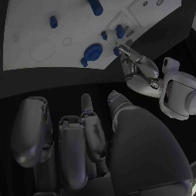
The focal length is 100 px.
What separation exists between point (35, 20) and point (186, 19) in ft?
1.805

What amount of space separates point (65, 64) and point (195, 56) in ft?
4.597

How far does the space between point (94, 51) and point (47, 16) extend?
6.93 inches

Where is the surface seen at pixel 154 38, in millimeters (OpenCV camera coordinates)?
(245, -225, 405)

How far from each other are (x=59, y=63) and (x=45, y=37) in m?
0.105

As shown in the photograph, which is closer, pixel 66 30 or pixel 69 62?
pixel 66 30

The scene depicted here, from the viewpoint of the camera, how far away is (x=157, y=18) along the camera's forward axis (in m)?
0.273

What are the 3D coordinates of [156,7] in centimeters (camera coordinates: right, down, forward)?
(15.3, -21.3, 22.4)

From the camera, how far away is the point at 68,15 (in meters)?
0.170

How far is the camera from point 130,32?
0.302 m

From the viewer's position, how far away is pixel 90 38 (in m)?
0.274

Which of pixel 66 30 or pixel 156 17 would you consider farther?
pixel 156 17

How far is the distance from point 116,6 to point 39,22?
16.3 centimetres

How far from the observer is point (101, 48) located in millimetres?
316

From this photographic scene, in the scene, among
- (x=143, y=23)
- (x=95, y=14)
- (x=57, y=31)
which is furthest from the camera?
(x=143, y=23)

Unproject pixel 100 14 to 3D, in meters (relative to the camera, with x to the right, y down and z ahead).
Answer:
(0.001, -0.109, 0.150)

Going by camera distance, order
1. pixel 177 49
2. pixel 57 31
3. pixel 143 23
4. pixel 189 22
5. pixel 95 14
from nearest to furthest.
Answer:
pixel 95 14 → pixel 57 31 → pixel 143 23 → pixel 189 22 → pixel 177 49

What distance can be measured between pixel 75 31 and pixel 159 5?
231 mm

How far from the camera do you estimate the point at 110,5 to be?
19.8 cm

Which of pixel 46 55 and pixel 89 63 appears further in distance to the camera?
pixel 89 63

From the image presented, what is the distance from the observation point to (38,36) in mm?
187

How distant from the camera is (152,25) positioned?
0.304m

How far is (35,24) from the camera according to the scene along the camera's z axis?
0.151m
